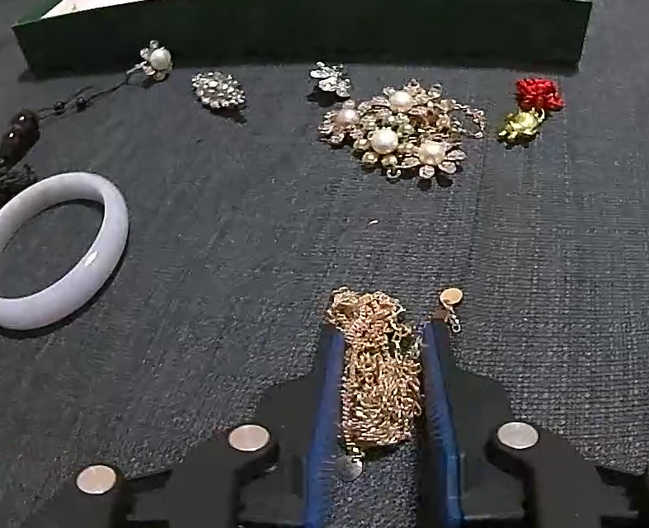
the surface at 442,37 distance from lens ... 8.4 in
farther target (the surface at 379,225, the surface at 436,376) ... the surface at 379,225
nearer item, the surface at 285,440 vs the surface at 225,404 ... the surface at 285,440
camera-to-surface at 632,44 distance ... 8.8 in
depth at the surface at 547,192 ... 6.3 in
